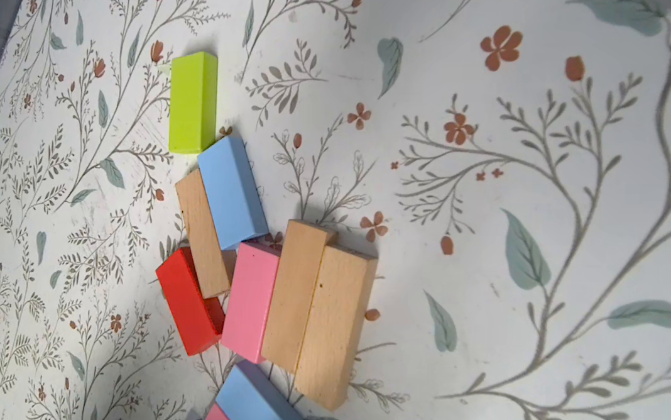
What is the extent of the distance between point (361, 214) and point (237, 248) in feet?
0.263

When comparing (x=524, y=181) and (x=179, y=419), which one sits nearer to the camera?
(x=524, y=181)

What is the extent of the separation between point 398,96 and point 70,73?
1.028 ft

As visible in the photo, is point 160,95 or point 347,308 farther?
point 160,95

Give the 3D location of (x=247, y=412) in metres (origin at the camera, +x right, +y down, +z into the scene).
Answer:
(-0.052, 0.110, 0.239)

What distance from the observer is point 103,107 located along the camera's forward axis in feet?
1.084

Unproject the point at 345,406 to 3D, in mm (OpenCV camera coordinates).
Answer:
(3, 98, 229)

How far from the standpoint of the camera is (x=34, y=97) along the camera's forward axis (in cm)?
38.1

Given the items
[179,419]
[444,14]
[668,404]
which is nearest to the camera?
[668,404]

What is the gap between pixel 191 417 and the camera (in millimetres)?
276

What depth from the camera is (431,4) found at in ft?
0.706

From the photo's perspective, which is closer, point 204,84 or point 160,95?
point 204,84

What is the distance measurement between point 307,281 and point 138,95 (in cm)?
20.3

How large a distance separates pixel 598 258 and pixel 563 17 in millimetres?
92

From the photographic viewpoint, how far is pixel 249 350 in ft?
0.786

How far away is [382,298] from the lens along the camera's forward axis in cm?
22.1

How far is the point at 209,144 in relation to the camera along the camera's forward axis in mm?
269

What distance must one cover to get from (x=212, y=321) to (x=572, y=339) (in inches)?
7.25

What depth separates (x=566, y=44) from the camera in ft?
0.626

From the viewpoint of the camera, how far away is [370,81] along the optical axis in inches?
8.95

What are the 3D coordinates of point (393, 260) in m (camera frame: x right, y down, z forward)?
(0.027, 0.024, 0.219)

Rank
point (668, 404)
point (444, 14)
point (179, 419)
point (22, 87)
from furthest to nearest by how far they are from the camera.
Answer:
point (22, 87)
point (179, 419)
point (444, 14)
point (668, 404)

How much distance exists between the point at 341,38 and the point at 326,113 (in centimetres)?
3.9
